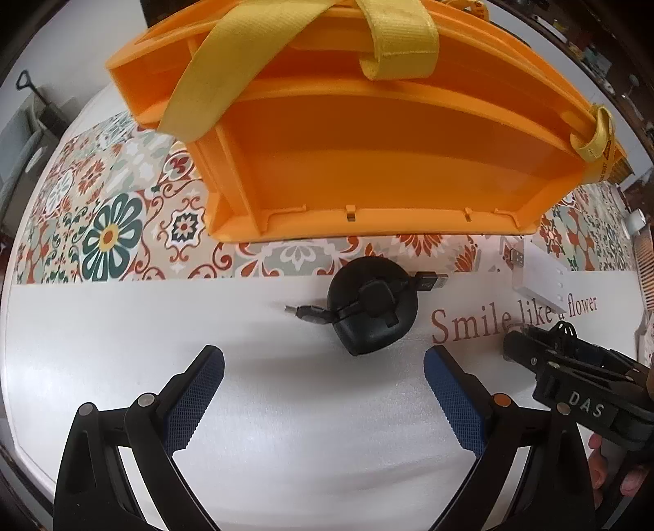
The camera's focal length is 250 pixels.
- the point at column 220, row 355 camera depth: 10.5 centimeters
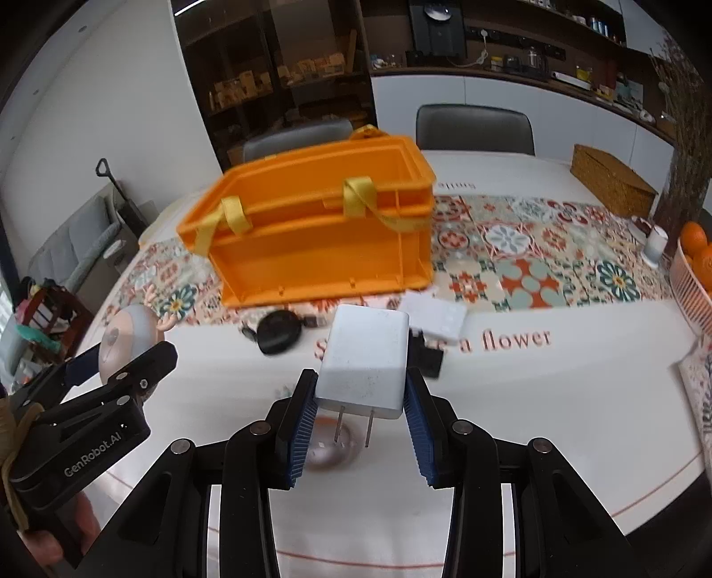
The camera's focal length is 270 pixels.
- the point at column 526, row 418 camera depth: 21.3 centimeters
